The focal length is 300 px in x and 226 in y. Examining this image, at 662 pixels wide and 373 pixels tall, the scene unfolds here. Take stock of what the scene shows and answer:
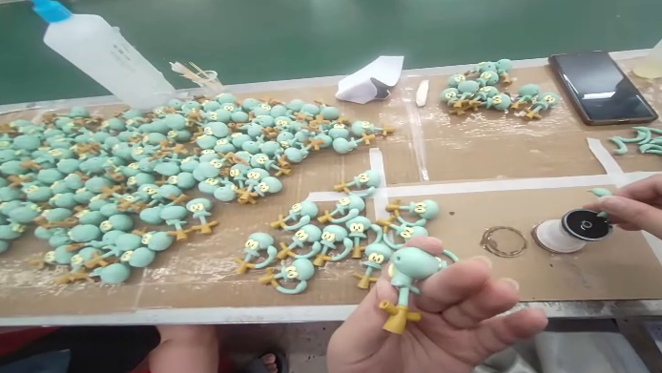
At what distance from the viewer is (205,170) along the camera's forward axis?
0.36 m

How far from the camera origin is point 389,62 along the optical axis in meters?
0.46

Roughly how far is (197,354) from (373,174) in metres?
0.62

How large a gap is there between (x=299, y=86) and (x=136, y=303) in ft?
1.34

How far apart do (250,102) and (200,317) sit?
0.34m

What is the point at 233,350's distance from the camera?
0.78 m

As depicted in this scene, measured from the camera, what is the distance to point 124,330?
1.721ft

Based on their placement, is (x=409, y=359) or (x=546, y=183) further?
(x=546, y=183)

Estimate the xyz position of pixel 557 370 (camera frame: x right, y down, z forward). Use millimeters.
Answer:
(230, 246, 289)

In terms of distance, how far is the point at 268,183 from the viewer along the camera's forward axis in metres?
0.35

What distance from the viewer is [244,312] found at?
0.30m

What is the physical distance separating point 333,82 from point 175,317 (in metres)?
0.43

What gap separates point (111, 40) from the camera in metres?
0.40

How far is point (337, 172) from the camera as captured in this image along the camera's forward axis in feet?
1.19

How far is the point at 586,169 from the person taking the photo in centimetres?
30.0

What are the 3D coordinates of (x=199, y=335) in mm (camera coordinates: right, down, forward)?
(-249, 380, 621)

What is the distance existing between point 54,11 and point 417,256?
0.49 m

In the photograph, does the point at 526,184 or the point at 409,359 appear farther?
the point at 526,184

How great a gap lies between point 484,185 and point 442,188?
0.04 metres

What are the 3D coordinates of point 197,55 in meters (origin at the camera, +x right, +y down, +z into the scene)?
(-0.460, -0.608, 1.094)
